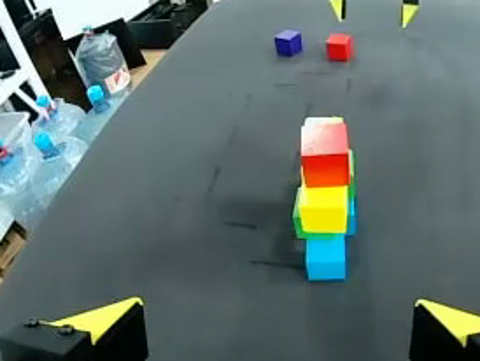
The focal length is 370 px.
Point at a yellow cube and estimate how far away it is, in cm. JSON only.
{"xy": [323, 205], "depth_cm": 24.0}
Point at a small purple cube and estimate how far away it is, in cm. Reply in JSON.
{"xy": [288, 41], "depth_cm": 54.0}
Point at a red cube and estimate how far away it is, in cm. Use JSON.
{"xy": [338, 44], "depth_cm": 50.8}
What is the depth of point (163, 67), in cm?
60.6
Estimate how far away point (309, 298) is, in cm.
28.3
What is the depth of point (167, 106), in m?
0.513
